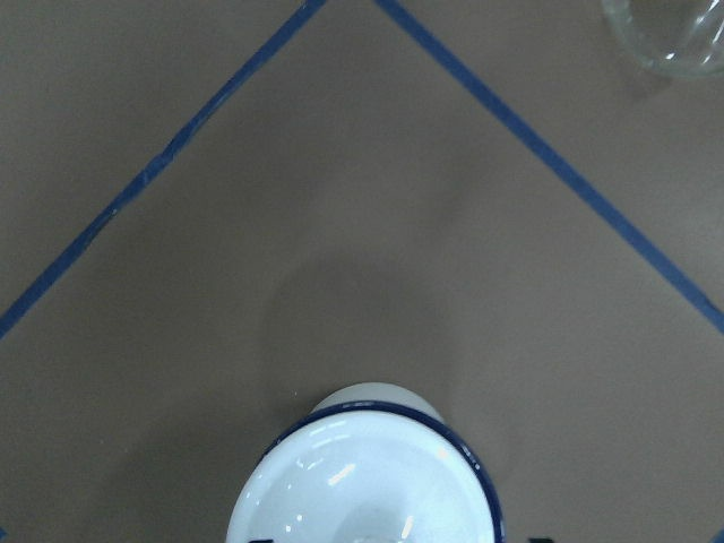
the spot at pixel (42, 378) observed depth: 31.7 cm.
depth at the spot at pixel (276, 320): 31.4 cm.
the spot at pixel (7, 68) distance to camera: 33.0 cm.
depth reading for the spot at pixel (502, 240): 31.2 cm.
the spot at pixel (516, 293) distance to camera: 31.0 cm.
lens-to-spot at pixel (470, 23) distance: 32.1 cm.
